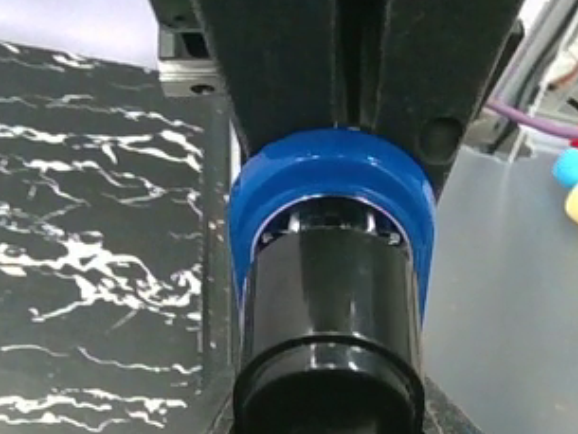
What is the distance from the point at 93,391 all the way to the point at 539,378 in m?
0.379

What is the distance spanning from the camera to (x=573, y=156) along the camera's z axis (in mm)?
821

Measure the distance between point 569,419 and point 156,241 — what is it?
0.385 m

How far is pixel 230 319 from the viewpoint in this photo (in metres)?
0.591

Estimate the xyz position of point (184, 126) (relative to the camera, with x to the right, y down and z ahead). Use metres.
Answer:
(-0.098, -0.085, 0.727)

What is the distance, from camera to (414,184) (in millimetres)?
129

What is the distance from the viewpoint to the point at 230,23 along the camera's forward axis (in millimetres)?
111

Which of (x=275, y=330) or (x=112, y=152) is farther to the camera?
(x=112, y=152)

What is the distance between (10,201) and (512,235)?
477mm

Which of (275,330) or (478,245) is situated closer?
(275,330)

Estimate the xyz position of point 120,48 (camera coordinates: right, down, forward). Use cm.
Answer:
(-16.5, -16.4, 76.3)

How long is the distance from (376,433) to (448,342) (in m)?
0.553

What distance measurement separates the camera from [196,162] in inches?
27.53

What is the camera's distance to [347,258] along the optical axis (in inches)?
4.69

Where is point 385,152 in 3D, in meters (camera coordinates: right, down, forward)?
(0.017, -0.011, 0.128)

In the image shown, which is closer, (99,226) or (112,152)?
(99,226)

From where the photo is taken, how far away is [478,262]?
0.717m

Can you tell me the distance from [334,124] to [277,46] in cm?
2.0

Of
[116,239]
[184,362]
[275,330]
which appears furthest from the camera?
[116,239]

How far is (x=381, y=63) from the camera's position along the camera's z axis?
4.57 inches

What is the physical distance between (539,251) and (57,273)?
46.8 cm

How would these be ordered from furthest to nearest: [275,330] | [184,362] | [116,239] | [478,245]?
1. [478,245]
2. [116,239]
3. [184,362]
4. [275,330]

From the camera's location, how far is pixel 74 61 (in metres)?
0.744
